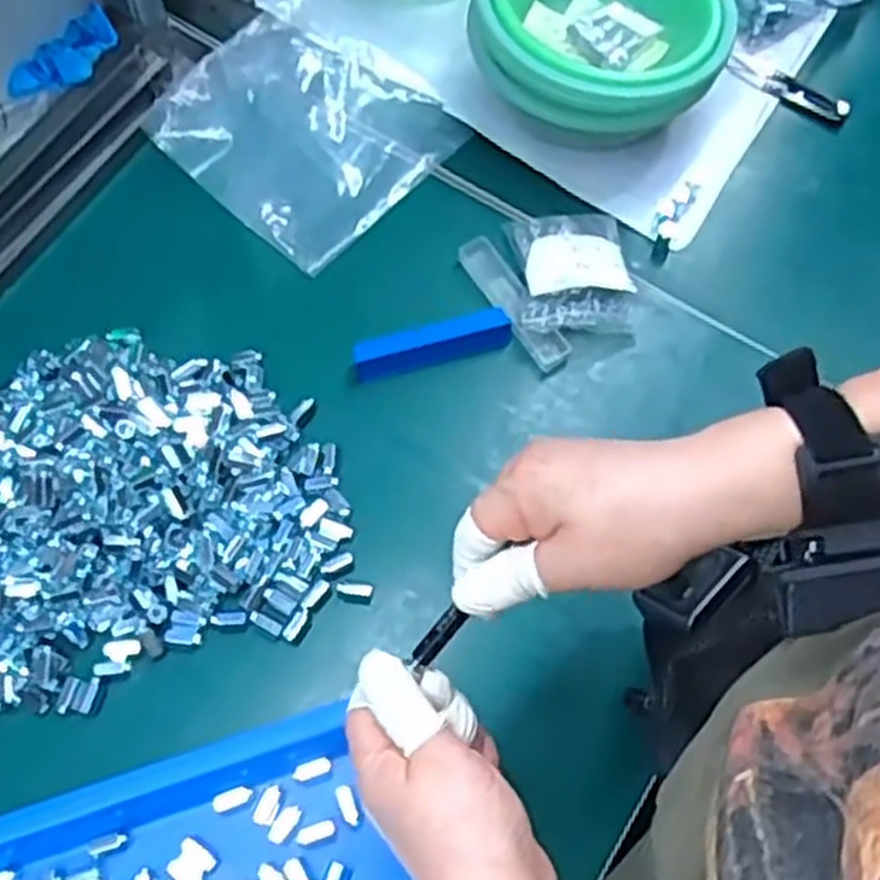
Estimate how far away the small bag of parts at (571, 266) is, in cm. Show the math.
Opposite edges: (509, 226), (629, 330)
True size ≈ 11.4 cm
Size in pixels = √((629 − 509)² + (330 − 226)²) = 159 px
Focal length ≈ 950 px
Distance = focal length × true size ÷ size in pixels = 950 × 11.4 ÷ 159 = 68.1 cm
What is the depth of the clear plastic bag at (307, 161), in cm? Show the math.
Opposite edges: (216, 49), (390, 211)
True size ≈ 18.0 cm
Size in pixels = √((390 − 216)² + (211 − 49)²) = 238 px
Distance = focal length × true size ÷ size in pixels = 950 × 18.0 ÷ 238 = 71.8 cm
